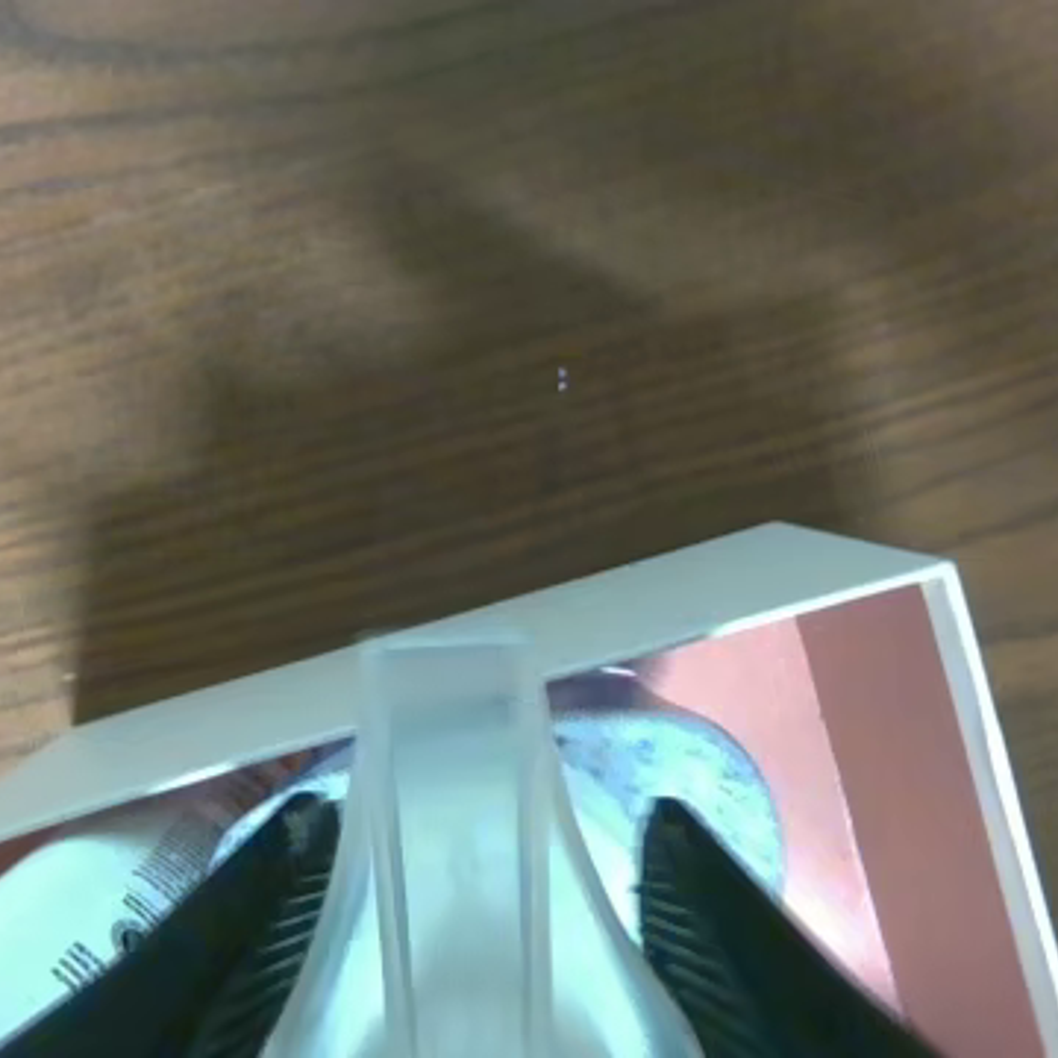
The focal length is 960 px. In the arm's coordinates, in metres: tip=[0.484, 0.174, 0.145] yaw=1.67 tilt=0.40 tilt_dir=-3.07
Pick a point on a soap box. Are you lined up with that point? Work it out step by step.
Soap box: at (909, 897)
Spot straight below the gripper: (477, 874)
Error right in the picture ≈ 0.102 m
Error up in the picture ≈ -0.056 m
Picture right, in the arm's axes = (cos(yaw), sin(yaw)) = (cos(1.67), sin(1.67)) = (-0.099, 0.995)
Picture up, in the arm's axes = (-sin(yaw), cos(yaw)) = (-0.995, -0.099)
Move = error right * picture right + error up * picture up = 0.102 * (-0.099, 0.995) + (-0.056) * (-0.995, -0.099) = (0.046, 0.107) m
Goal = tip + move = (0.484, 0.174) + (0.046, 0.107) = (0.530, 0.281) m
Length of the move = sqrt(0.046^2 + 0.107^2) = 0.116 m
Lined up (within 0.02 m)? 0.116 >= 0.02, so no
